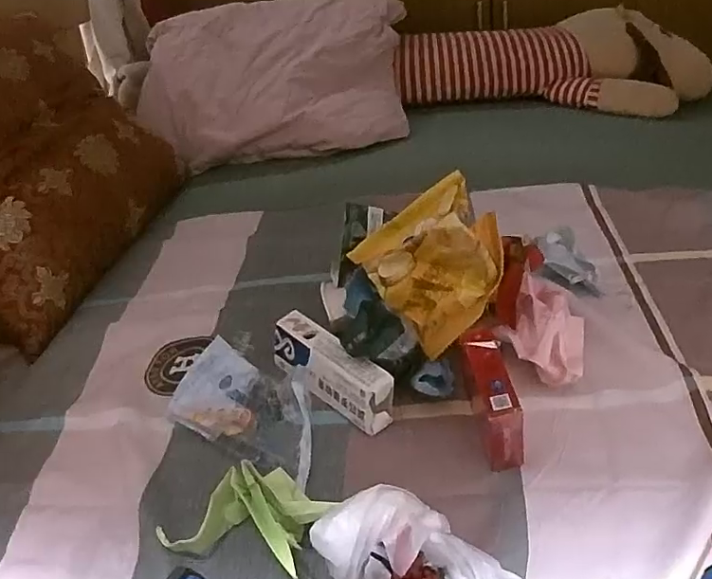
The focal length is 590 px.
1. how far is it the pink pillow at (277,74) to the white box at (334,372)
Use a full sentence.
The real-world distance between the pink pillow at (277,74) and the white box at (334,372) is approximately 72.8 cm.
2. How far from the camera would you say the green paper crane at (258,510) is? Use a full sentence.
Relative to the camera, the green paper crane at (258,510) sits at a depth of 32.9 cm.
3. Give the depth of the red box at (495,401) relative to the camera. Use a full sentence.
Along the camera's viewing axis, the red box at (495,401) is 36.1 cm out.
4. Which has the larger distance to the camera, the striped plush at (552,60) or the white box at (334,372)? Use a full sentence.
Between the striped plush at (552,60) and the white box at (334,372), the greater distance from the camera belongs to the striped plush.
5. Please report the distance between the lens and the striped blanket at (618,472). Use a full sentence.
In camera coordinates, the striped blanket at (618,472) has a depth of 35.4 cm.
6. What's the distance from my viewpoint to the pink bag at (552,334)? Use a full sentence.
By my estimate, the pink bag at (552,334) is 41.1 cm from the camera.
